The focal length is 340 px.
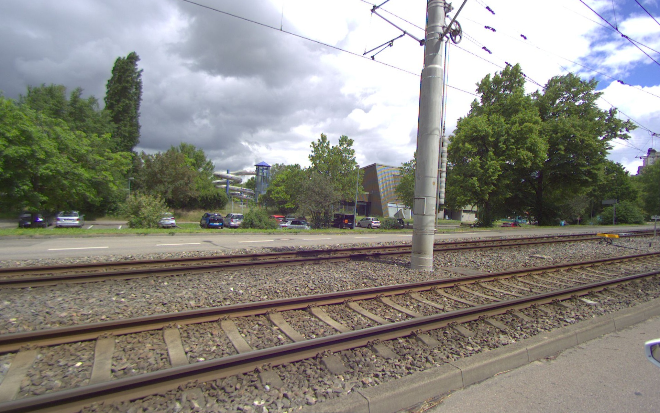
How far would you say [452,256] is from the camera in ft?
31.8

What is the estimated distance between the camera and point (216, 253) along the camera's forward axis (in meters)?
8.58

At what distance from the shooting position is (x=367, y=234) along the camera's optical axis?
17.3 meters

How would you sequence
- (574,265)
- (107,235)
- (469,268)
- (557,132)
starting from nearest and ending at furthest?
(469,268)
(574,265)
(107,235)
(557,132)

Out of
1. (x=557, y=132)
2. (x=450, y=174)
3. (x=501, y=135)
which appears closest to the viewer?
(x=501, y=135)

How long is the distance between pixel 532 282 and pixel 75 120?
3949 cm

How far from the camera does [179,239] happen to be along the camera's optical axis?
13.2m

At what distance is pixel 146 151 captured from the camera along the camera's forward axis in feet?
126

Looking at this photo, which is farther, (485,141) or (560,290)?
(485,141)

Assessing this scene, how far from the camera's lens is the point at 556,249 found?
12025mm

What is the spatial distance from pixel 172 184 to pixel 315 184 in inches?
793

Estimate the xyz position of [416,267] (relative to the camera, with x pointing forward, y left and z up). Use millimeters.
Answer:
(7873, -1946, -1318)

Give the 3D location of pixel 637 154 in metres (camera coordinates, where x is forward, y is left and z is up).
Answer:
(27.67, -24.97, 4.26)

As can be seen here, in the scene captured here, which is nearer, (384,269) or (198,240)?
(384,269)

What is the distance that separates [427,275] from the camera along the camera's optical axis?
7293 millimetres

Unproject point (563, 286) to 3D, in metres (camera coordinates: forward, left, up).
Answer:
(6.25, -4.26, -1.37)

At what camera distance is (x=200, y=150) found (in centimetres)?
7776

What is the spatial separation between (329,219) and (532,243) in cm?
1642

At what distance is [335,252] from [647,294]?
6856 millimetres

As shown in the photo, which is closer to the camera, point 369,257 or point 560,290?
point 560,290

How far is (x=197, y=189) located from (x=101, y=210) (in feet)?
33.2

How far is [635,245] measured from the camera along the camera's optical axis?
14.3 meters

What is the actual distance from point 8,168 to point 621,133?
45017 millimetres
